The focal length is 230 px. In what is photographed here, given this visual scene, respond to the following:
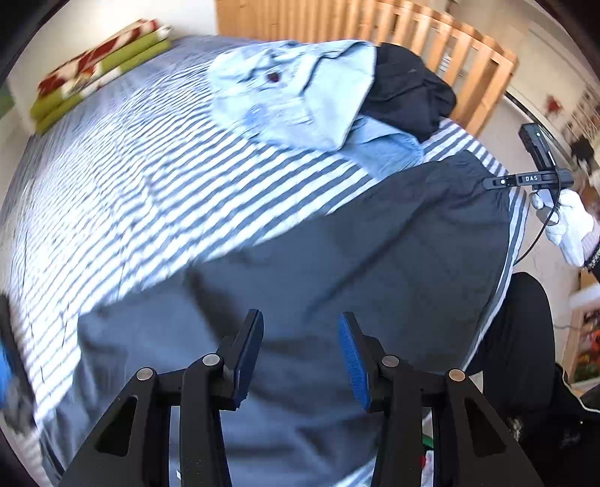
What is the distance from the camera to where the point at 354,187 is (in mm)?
301

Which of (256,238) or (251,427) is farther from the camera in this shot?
(256,238)

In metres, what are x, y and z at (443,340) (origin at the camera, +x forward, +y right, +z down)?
(0.210, 0.155, 0.095)

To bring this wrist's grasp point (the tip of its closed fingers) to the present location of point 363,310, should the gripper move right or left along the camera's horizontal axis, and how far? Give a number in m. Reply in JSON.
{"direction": "right", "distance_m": 0.060}

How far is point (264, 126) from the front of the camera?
32.3 centimetres

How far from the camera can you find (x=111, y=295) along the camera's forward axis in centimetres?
23.1

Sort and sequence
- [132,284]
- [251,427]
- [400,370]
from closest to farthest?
[400,370], [251,427], [132,284]

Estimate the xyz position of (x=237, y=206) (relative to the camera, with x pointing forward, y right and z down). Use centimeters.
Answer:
(29.5, -8.7, -6.6)

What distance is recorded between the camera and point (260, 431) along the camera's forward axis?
17.2 cm

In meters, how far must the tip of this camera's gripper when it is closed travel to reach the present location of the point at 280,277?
0.108

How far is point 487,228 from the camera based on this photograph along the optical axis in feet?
0.900

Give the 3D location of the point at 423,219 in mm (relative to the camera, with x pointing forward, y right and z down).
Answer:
(270, 155, -47)

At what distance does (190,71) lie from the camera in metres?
0.550

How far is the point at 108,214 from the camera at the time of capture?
286 millimetres

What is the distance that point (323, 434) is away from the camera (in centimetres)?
17.1

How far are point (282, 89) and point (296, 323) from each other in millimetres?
341

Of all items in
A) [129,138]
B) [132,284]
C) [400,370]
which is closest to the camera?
[400,370]

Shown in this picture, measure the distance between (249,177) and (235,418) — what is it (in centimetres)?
30.4

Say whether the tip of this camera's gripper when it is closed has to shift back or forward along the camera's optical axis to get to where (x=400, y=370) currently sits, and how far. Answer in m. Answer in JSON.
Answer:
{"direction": "back", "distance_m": 0.063}

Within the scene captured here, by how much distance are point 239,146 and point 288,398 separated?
14.27 inches

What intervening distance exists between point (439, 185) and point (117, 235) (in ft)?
1.624

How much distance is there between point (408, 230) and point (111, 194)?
1.583ft

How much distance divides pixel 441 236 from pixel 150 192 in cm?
43.5

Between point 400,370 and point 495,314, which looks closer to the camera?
point 400,370

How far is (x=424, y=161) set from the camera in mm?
323

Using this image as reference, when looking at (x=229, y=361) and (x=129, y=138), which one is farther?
(x=129, y=138)

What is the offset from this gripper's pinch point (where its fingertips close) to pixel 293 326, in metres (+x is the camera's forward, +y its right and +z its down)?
(0.084, -0.009, 0.033)
